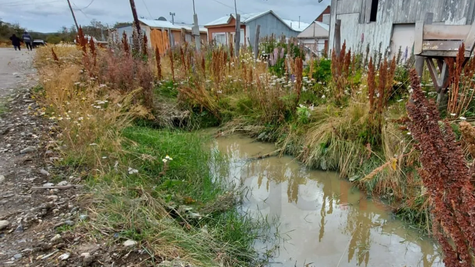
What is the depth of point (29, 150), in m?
2.633
